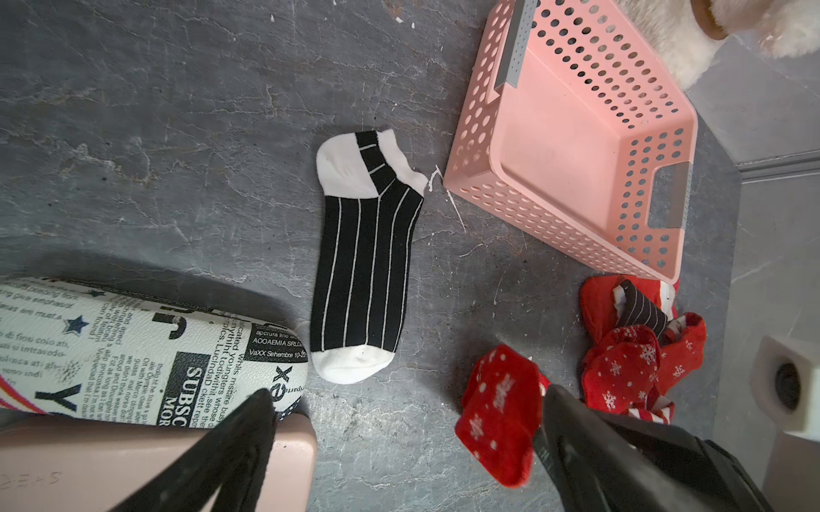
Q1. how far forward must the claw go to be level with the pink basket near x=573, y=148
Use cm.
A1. 31.8 cm

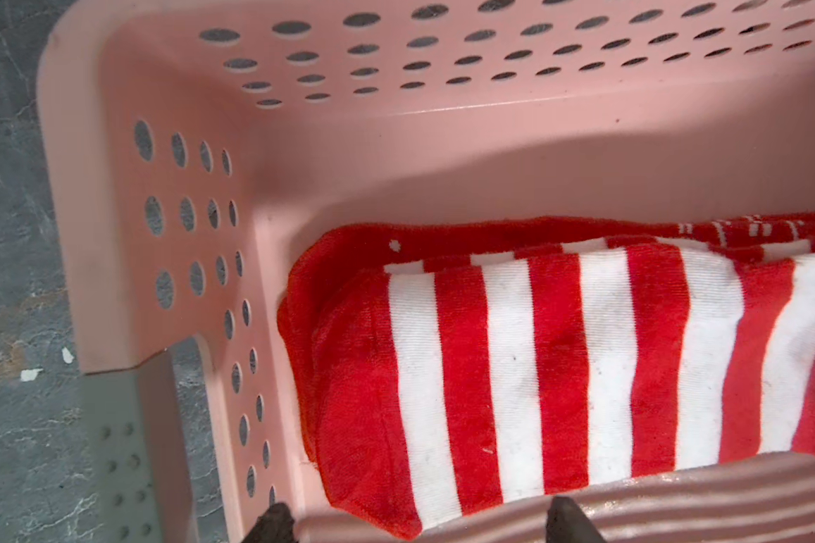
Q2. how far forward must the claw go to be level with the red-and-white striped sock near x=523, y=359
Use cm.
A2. 5.3 cm

